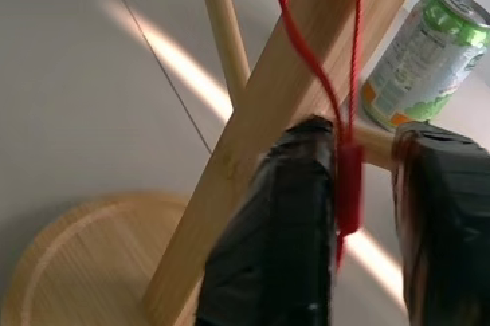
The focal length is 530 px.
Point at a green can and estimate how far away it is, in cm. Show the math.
Pixel: (442, 39)
Edges: (395, 39), (458, 86)
Apparent span = √((458 − 395)² + (86 − 39)²) = 79 px
Physical span ≈ 6.0 cm
Distance = focal length × physical span / apparent span = 530 × 6.0 / 79 = 40.3 cm
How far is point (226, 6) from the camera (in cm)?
17.6
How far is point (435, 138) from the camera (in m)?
0.085
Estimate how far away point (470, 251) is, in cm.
6.2
